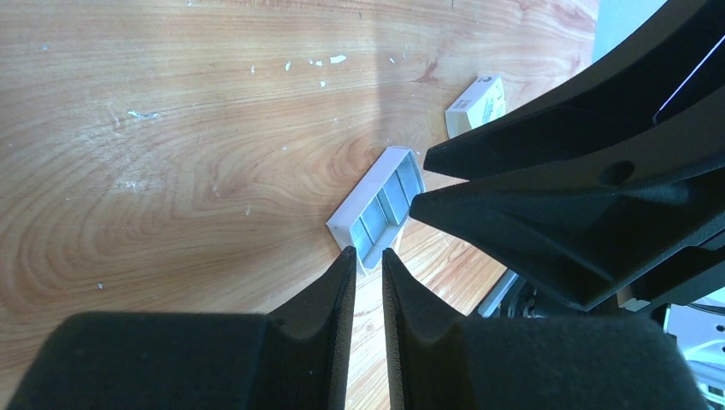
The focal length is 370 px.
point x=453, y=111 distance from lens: 22 centimetres
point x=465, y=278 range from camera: 30 centimetres
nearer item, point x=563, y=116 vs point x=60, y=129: point x=60, y=129
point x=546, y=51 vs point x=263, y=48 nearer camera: point x=263, y=48
